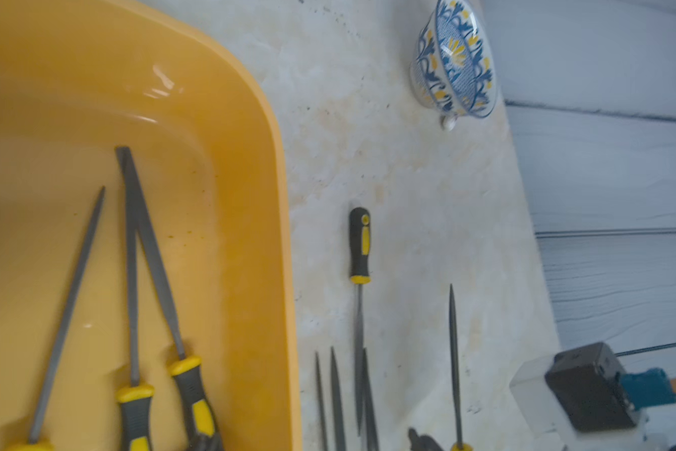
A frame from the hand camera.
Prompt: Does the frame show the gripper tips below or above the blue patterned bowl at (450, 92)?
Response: below

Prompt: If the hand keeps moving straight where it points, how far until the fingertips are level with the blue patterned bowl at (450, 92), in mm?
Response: about 308 mm

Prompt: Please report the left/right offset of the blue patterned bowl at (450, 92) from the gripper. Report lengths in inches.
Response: right: 6.0 in

